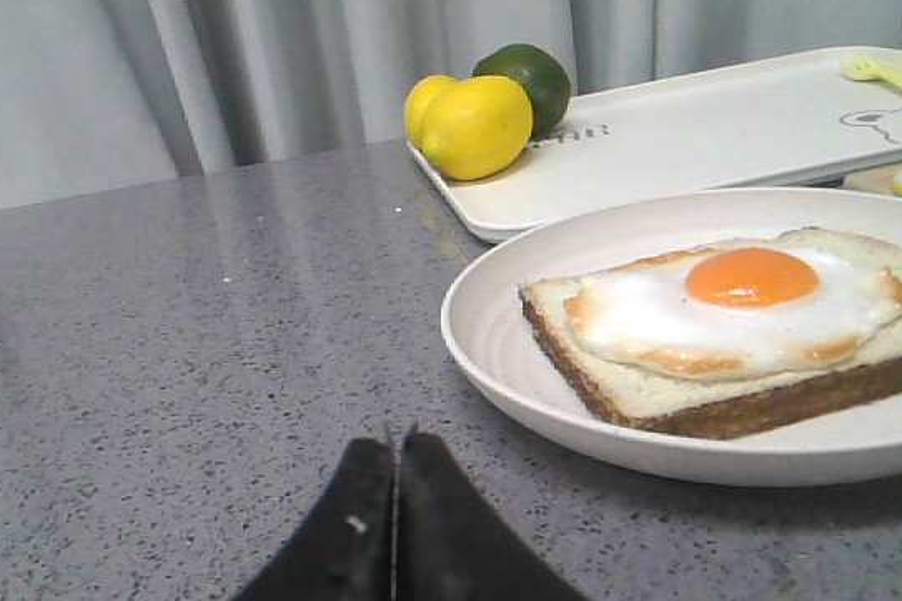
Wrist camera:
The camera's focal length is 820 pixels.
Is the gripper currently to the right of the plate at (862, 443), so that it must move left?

no

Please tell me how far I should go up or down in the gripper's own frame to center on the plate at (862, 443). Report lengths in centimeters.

2.7 centimeters down.

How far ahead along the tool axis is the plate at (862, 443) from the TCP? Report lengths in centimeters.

Roughly 7.1 centimeters.

